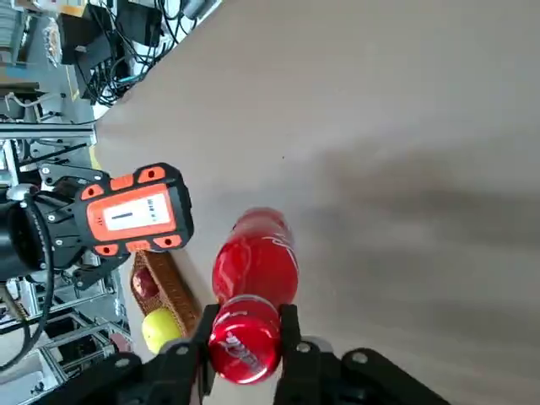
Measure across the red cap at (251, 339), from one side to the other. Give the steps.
Actual size ≈ 2.5 cm
Opposite edges: (210, 339), (279, 339)
Size in the image = 279 - 210 = 69 px
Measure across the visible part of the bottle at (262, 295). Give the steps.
Actual size ≈ 4.0 cm
Opposite edges: (215, 294), (292, 297)
Size in the image = √((292 - 215)² + (297 - 294)²) = 77 px
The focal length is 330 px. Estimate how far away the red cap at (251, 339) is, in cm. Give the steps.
Depth = focal length × actual size / size in the image = 330 × 2.5 / 69 = 12.0 cm
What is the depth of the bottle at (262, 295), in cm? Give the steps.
Depth = focal length × actual size / size in the image = 330 × 4.0 / 77 = 17.1 cm
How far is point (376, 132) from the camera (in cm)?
39.9
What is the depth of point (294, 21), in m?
0.463
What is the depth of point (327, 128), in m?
0.448
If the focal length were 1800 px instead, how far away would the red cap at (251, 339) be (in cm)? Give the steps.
Depth = focal length × actual size / size in the image = 1800 × 2.5 / 69 = 65.2 cm
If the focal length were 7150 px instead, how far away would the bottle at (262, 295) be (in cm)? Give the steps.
Depth = focal length × actual size / size in the image = 7150 × 4.0 / 77 = 371.4 cm
